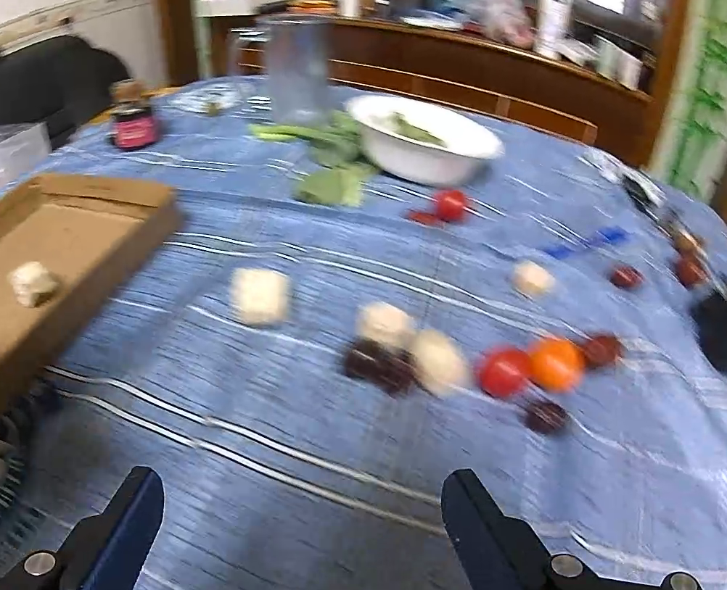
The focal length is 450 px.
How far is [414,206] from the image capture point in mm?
394

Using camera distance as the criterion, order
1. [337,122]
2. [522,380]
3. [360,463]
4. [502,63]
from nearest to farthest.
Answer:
[360,463] < [522,380] < [337,122] < [502,63]

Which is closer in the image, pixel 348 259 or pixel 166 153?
pixel 348 259

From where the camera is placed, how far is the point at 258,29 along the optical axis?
1.425 ft

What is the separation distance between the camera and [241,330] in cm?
26.6

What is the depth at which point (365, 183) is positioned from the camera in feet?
1.377

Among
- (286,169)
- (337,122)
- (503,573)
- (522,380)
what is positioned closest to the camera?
(503,573)

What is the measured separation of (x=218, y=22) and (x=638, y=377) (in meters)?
1.377

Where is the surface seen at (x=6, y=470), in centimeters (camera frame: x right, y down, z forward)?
(-19.3, 9.1, 17.1)

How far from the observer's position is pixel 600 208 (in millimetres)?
441

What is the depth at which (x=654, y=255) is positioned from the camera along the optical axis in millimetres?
388

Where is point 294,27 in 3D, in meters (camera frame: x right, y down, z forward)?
(-0.063, -0.294, 0.419)

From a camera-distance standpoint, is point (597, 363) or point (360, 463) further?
point (597, 363)

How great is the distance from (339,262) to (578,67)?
2.651 feet

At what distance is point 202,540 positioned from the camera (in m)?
0.168

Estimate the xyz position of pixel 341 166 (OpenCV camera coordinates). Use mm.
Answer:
(-20, -130, 436)

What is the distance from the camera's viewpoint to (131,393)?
22.2cm

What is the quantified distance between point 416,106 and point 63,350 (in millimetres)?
427

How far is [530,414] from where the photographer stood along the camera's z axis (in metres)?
0.228

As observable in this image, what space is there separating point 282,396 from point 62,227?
28.9 cm

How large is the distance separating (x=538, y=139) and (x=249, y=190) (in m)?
0.408

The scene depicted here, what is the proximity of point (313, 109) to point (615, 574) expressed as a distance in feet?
1.680

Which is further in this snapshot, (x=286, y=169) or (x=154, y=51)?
(x=154, y=51)
